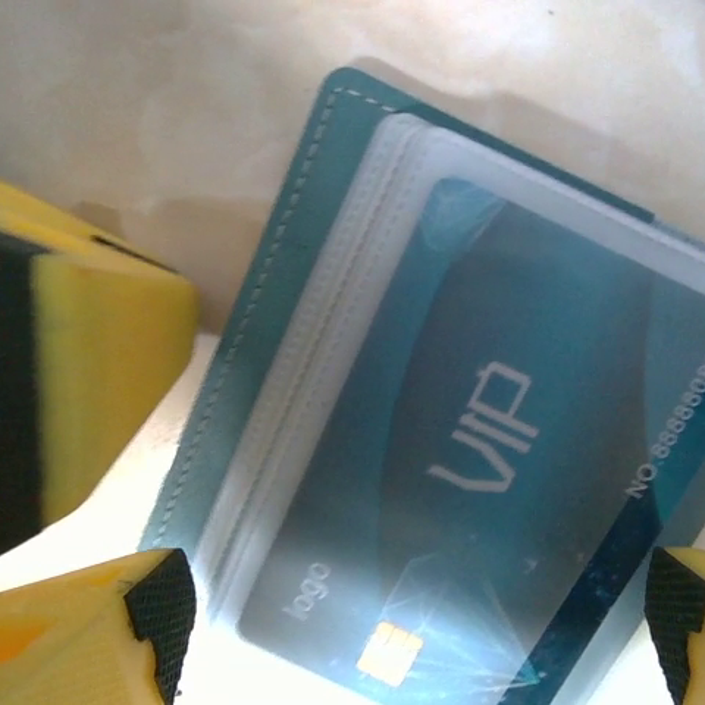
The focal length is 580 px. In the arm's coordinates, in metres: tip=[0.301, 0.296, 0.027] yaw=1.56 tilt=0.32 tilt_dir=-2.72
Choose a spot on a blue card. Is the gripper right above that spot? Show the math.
Blue card: at (535, 485)
Where the gripper would land: (424, 563)
Gap right in the picture ≈ 0.018 m
Gap up in the picture ≈ 0.015 m
Picture right, in the arm's axes = (cos(yaw), sin(yaw)) = (cos(1.56), sin(1.56)) = (0.011, 1.000)
Picture up, in the arm's axes = (-sin(yaw), cos(yaw)) = (-1.000, 0.011)
Move = gap right × picture right + gap up × picture up = 0.018 × (0.011, 1.000) + 0.015 × (-1.000, 0.011) = (-0.015, 0.018) m
New position = tip + move = (0.301, 0.296) + (-0.015, 0.018) = (0.286, 0.314) m
Distance to move = √((-0.015)² + 0.018²) = 0.023 m
Lined up (within 0.02 m)? 0.023 ≥ 0.02, so no
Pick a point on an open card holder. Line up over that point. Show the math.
Open card holder: at (300, 221)
Where the gripper would land: (424, 563)
Gap right in the picture ≈ -0.022 m
Gap up in the picture ≈ 0.057 m
Picture right, in the arm's axes = (cos(yaw), sin(yaw)) = (cos(1.56), sin(1.56)) = (0.011, 1.000)
Picture up, in the arm's axes = (-sin(yaw), cos(yaw)) = (-1.000, 0.011)
Move = gap right × picture right + gap up × picture up = -0.022 × (0.011, 1.000) + 0.057 × (-1.000, 0.011) = (-0.057, -0.021) m
New position = tip + move = (0.301, 0.296) + (-0.057, -0.021) = (0.244, 0.275) m
Distance to move = √((-0.057)² + (-0.021)²) = 0.061 m
Lined up before the move (within 0.02 m)? 0.061 ≥ 0.02, so no
